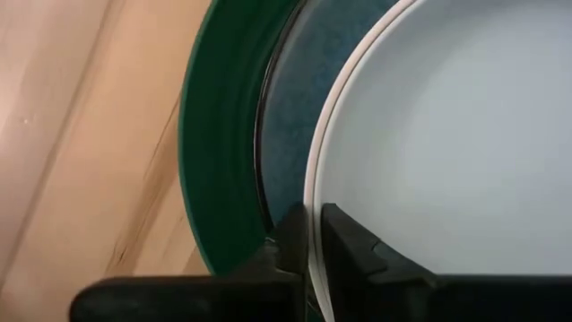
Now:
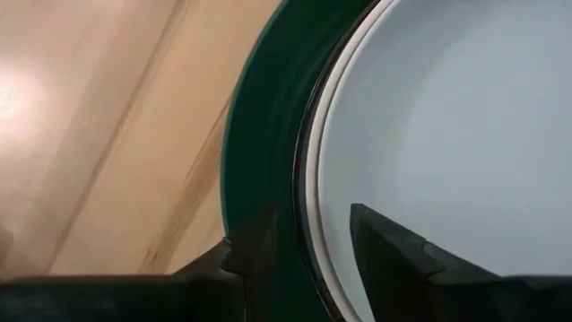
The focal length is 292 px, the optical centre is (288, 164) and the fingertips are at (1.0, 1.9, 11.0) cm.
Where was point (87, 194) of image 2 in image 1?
[38, 195]
